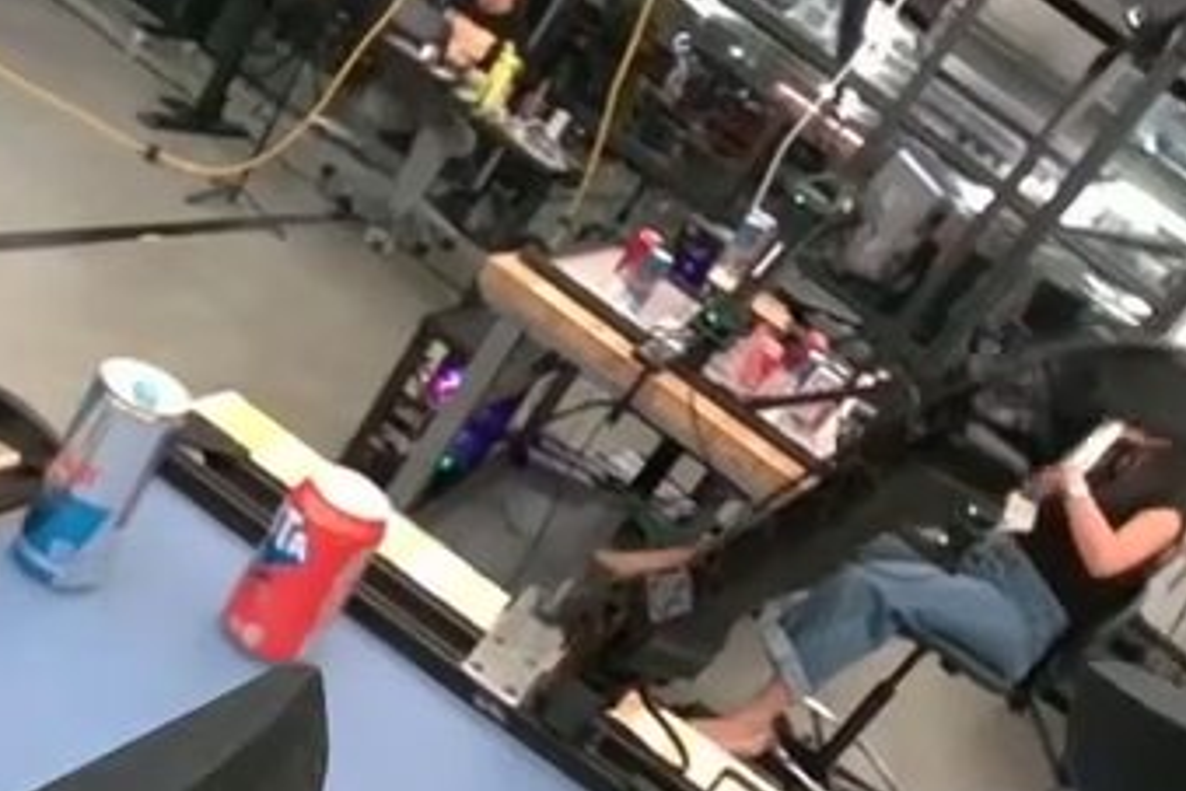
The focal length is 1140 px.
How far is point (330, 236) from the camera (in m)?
4.738
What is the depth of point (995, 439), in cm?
62.3
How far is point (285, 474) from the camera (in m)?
0.931
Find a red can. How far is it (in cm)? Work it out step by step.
Pixel: (330, 523)
Opposite edges: (256, 652), (358, 477)
Span in the image = √((358 − 256)² + (652 − 477)²) = 203 px
True span ≈ 13.0 cm
Distance = focal length × true span ÷ span in the image = 1140 × 13.0 ÷ 203 = 73.0 cm
